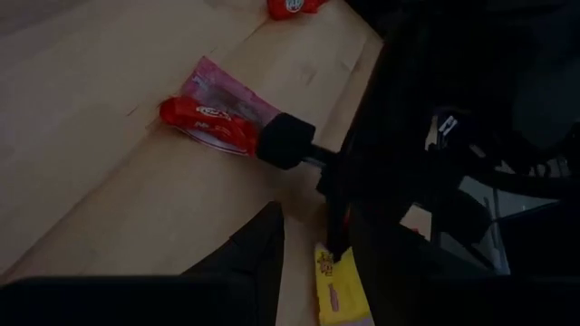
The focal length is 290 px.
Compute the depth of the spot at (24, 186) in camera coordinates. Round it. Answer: 0.18 m
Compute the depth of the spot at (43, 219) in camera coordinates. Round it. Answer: 0.18 m
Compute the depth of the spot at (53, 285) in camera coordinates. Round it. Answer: 0.03 m
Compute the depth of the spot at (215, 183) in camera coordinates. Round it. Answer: 0.25 m
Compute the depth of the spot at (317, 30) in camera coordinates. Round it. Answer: 0.44 m
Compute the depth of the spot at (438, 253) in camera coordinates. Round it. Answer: 0.07 m
